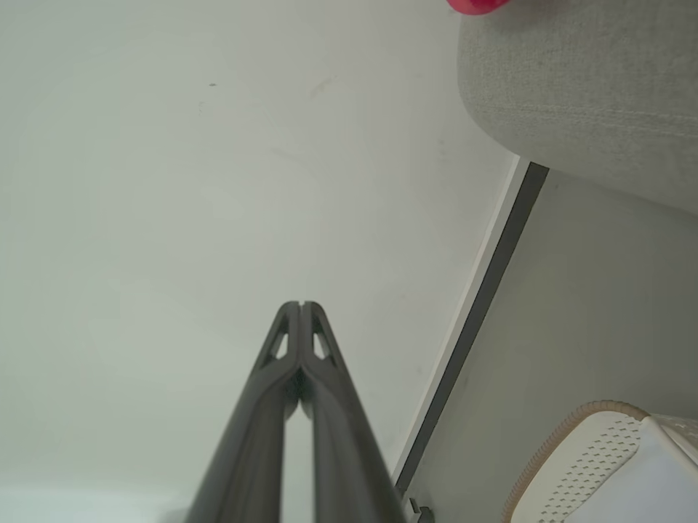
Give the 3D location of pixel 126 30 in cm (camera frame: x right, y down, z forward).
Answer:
(-31.3, -32.9, 47.9)

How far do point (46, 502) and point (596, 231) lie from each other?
1.456 meters

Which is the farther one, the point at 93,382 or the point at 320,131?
the point at 93,382

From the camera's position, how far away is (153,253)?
61.5 cm

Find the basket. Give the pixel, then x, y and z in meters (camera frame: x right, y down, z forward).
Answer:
(596, 436), at (0.284, 0.201, 0.417)

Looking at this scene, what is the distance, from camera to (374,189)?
2.119 feet

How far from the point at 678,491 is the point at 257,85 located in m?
0.726

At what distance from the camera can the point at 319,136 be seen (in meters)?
0.591

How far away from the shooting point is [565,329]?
2.034ft

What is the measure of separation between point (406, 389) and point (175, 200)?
66.8cm

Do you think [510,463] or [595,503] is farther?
[510,463]

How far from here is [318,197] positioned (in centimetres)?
63.2

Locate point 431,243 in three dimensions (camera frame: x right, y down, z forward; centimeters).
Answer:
(15.6, -3.4, 71.1)

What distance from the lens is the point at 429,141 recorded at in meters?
0.630

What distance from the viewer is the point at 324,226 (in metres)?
0.656

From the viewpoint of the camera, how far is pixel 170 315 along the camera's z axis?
67.0 centimetres

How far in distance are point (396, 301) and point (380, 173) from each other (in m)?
0.266
